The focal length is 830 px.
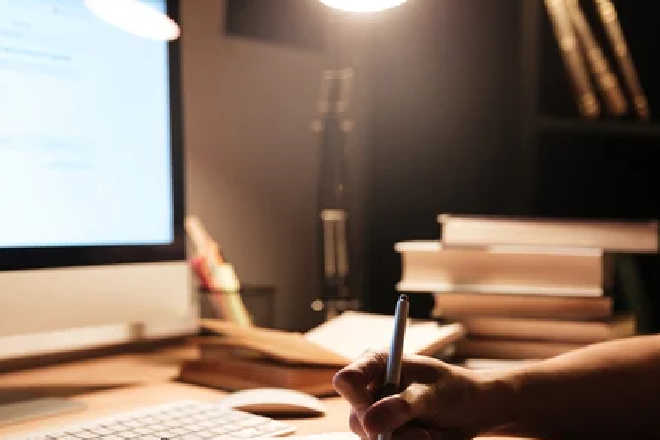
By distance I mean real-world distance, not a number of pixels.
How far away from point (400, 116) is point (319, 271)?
1.10 ft

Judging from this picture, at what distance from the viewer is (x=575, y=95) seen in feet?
5.43

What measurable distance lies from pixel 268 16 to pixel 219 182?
352mm

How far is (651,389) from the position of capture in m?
0.85

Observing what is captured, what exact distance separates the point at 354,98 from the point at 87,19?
2.56 ft

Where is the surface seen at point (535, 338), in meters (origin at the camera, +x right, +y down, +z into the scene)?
(0.29, 0.17, 1.17)

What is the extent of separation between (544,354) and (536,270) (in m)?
0.12

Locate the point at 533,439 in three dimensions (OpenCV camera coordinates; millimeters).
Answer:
(196, 211, 789)

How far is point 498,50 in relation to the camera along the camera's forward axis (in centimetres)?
152

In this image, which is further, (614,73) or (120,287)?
(614,73)

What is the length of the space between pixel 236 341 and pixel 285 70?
0.79m

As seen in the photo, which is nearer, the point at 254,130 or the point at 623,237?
the point at 623,237

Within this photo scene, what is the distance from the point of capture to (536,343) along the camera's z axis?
1.16 meters

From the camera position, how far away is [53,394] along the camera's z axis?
3.32 ft

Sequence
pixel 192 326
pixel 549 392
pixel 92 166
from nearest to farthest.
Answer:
pixel 549 392 < pixel 92 166 < pixel 192 326

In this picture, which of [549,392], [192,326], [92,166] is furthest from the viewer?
[192,326]

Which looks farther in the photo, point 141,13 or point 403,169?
point 403,169

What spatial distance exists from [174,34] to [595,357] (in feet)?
2.26

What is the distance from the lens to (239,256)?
5.16 ft

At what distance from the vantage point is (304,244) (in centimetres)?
173

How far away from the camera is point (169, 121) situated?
1.14 metres

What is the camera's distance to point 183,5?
146 centimetres

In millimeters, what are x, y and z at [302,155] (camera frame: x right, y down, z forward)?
(-57, -135, 1734)
